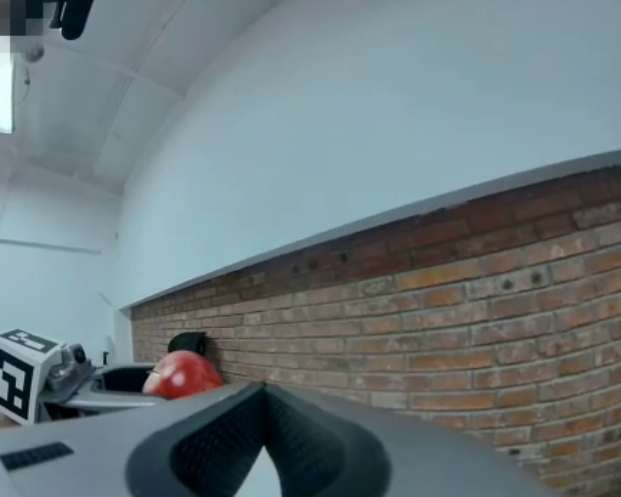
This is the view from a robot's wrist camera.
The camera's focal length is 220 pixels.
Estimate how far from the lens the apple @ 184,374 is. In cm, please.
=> 15.8 centimeters
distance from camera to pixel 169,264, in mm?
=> 1089 millimeters
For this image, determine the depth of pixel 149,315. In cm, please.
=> 150.0 centimeters
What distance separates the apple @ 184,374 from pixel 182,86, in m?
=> 2.156 meters
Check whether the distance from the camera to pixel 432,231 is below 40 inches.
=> yep
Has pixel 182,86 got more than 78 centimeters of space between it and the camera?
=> yep
